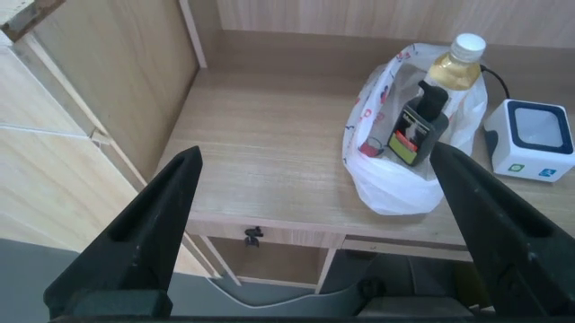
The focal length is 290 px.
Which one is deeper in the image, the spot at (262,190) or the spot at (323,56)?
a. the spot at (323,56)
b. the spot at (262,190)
a.
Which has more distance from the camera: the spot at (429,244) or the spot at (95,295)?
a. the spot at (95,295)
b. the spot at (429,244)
b.
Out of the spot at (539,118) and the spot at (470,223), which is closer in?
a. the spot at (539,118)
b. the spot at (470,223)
b.
